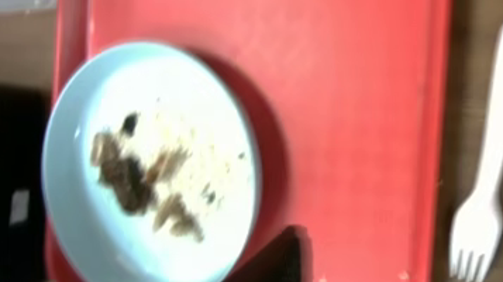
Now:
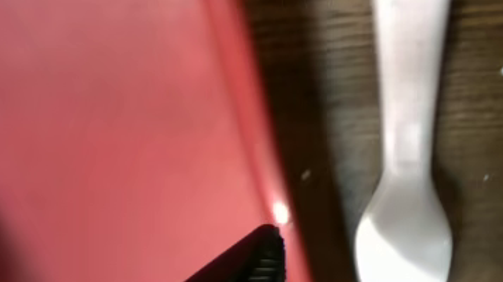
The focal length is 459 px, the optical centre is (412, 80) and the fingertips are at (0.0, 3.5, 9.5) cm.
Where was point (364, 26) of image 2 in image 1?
[480, 122]
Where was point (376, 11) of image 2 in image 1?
[487, 117]
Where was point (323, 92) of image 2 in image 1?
[459, 147]
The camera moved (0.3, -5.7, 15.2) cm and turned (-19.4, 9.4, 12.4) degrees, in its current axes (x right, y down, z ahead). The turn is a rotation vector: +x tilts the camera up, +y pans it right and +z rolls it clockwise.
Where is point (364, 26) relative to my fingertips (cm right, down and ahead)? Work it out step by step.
Match in image 1: (480, 122)
Lens distortion: small
Without the rotation = (480, 122) rotated by (19.4, -9.4, -12.4) degrees = (395, -42)
Shift in y = -42 - 26 = -68 px
Pixels from centre = -42 - 80 = -122 px
Depth = (focal length × move down - pixels from centre × move ahead) / shift = (459 × (-5.7) - (-122) × 15.2) / (-68) = (-2616.3 - (-1854.4)) / (-68) = -761.9 / (-68) = 11.2 cm
Right of the camera = (x - centre x) × depth / focal length = (364 - 412) × 11.2 / 459 = -1.2 cm
Down from the camera = (y - centre y) × depth / focal length = (26 - 80) × 11.2 / 459 = -1.3 cm
Offset = (right, down, depth) - fingertips = (-1.2, -1.3, 11.2) - (0.0, 3.5, 9.5) = (-1.2, -4.8, 1.7) cm
Between the fingers? no
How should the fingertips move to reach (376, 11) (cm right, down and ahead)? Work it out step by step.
Match in image 1: (487, 117)
Lens distortion: small
Without the rotation = (487, 117) rotated by (19.4, -9.4, -12.4) degrees = (401, -49)
Shift in y = -49 - 11 = -60 px
Pixels from centre = -49 - 80 = -129 px
Depth = (focal length × move down - pixels from centre × move ahead) / shift = (459 × (-5.7) - (-129) × 15.2) / (-60) = (-2616.3 - (-1960.8)) / (-60) = -655.5 / (-60) = 10.9 cm
Right of the camera = (x - centre x) × depth / focal length = (376 - 412) × 10.9 / 459 = -0.9 cm
Down from the camera = (y - centre y) × depth / focal length = (11 - 80) × 10.9 / 459 = -1.6 cm
Offset = (right, down, depth) - fingertips = (-0.9, -1.6, 10.9) - (0.0, 3.5, 9.5) = (-0.9, -5.1, 1.4) cm
Between the fingers? no
